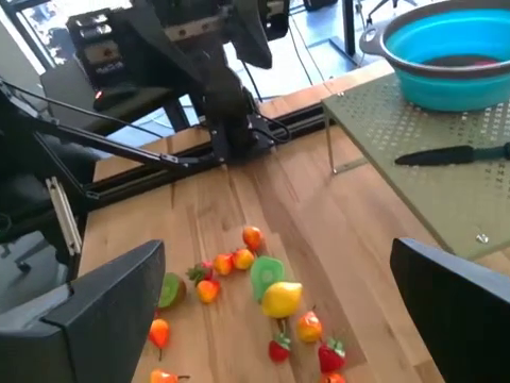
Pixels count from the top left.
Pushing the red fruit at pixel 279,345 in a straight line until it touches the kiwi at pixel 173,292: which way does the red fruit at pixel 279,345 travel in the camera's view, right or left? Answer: Left
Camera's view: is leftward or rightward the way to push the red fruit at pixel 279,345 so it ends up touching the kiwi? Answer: Leftward
